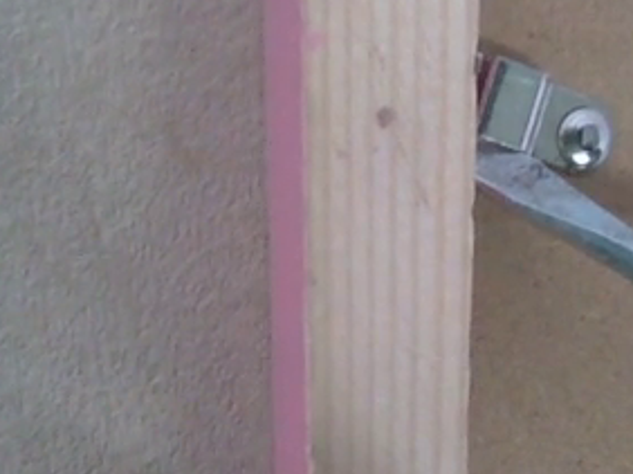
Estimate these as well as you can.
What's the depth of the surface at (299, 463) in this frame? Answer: 3.1 inches.
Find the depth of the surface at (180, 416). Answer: 3.6 inches.
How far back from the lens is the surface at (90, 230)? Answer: 3.5 inches.
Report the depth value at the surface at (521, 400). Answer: 3.7 inches.
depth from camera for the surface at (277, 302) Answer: 3.4 inches.
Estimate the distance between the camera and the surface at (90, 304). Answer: 3.5 inches.
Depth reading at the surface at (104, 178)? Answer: 3.5 inches.
